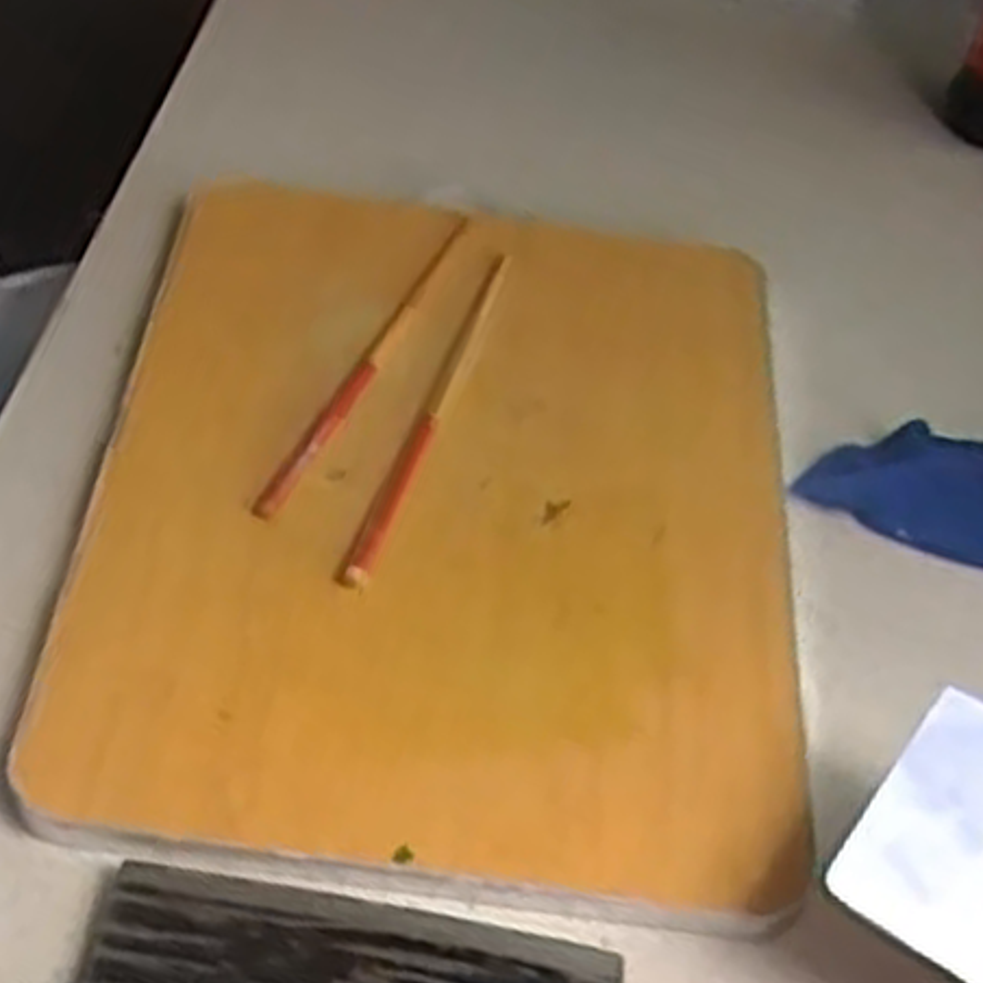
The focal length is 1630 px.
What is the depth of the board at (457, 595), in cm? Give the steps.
Edges: (4, 762), (809, 767)
Physical size ≈ 34.9 cm
Apparent size = √((809 - 4)² + (767 - 762)²) = 805 px
Depth = focal length × physical size / apparent size = 1630 × 34.9 / 805 = 70.7 cm
